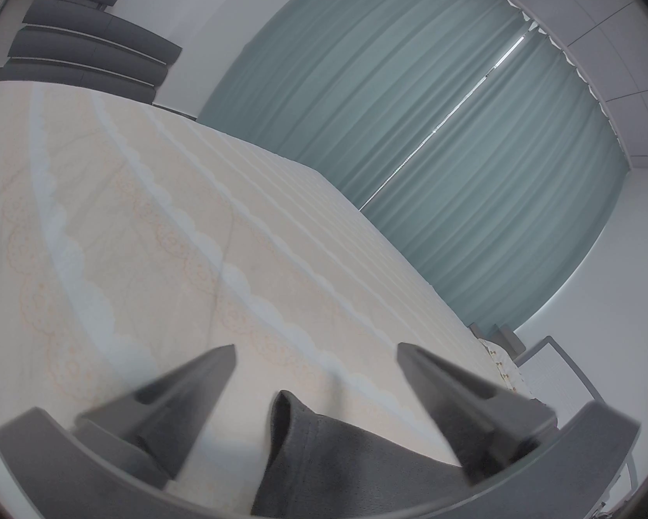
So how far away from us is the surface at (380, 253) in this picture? It's about 59.7cm away.
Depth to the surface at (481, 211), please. 116.2cm, roughly.
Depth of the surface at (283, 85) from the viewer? I'd estimate 119.8cm.
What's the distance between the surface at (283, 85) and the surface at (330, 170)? That's roughly 79.8cm.
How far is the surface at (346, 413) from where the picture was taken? 10.6cm or so.
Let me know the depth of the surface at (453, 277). Maybe 134.3cm.
